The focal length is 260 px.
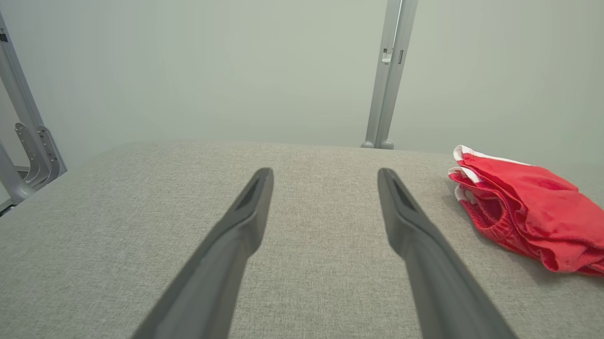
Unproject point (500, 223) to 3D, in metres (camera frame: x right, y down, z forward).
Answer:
(0.194, 0.053, 0.241)

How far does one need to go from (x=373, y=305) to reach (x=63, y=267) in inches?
10.53

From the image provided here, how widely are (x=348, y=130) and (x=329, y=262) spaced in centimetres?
57.2

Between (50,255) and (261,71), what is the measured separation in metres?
0.574

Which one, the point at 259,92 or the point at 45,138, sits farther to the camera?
the point at 45,138

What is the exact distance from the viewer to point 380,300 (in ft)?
0.679

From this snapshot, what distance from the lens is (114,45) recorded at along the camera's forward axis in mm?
672

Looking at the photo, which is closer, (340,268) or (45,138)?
(340,268)

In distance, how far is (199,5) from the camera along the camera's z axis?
0.617 metres

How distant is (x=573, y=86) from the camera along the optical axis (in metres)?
0.660

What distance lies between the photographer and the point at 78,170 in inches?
15.14

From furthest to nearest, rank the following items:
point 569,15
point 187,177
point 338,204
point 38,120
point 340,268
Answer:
point 38,120 > point 569,15 > point 187,177 > point 338,204 > point 340,268

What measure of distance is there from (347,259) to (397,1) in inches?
24.70

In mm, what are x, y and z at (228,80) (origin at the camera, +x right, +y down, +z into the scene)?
(-195, -240, 705)

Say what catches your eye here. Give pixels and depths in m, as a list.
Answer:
- garment (541, 213): 0.227 m

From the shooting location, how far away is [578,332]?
182 millimetres

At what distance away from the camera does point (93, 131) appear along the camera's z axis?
79.9 centimetres

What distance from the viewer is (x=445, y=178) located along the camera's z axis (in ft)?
1.188
